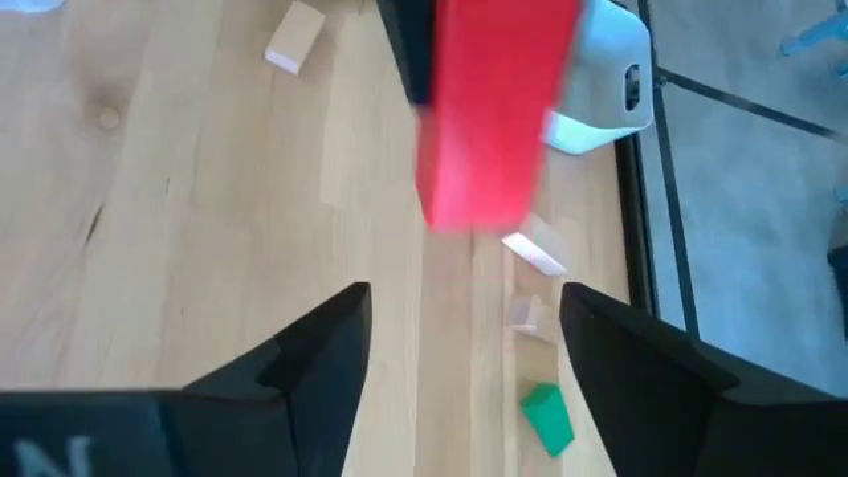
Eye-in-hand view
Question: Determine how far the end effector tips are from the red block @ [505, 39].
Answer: The red block @ [505, 39] is 6.5 cm away.

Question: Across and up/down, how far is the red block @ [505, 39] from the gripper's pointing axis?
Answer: Aligning the claw with the red block @ [505, 39] in the gripper frame takes 0.9 cm to the right and 6.4 cm up.

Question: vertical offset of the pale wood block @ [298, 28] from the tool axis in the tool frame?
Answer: That's 9.5 cm up, gripper frame.

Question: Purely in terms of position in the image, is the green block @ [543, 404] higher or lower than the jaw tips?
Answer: The green block @ [543, 404] is lower in the image.

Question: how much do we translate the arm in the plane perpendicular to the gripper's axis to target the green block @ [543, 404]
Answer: 9.3 cm to the right and 20.7 cm down to line up with the green block @ [543, 404].

